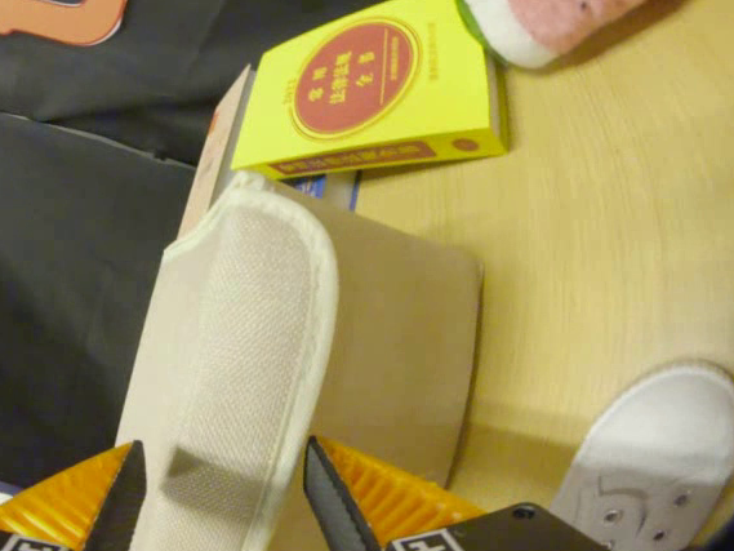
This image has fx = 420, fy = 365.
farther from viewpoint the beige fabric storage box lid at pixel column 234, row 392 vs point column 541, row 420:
Point column 541, row 420.
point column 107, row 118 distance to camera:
71 cm.
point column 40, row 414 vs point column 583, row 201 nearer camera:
Point column 583, row 201.
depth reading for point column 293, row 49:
37 cm.
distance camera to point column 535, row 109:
25 cm.
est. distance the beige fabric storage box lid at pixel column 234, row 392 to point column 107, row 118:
89 cm.
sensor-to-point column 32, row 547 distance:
5 cm.
